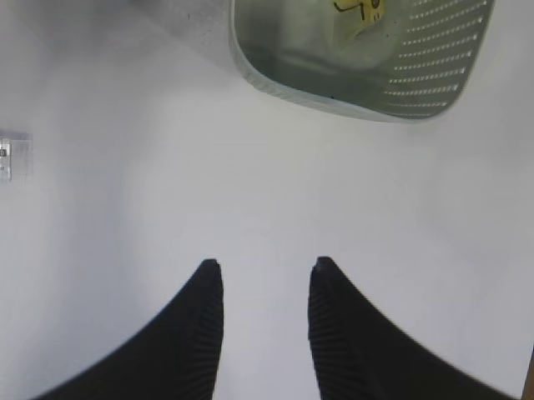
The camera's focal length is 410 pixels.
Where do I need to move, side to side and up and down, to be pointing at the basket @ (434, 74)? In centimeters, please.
The end effector points straight at the basket after shifting 12.2 centimeters right and 2.4 centimeters up.
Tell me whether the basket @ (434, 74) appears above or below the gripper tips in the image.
In the image, the basket @ (434, 74) is above the gripper tips.
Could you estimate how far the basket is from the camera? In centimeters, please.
Looking through the camera, the basket is about 28.8 centimeters away.
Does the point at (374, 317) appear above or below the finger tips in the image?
The point at (374, 317) appears below the finger tips in the image.
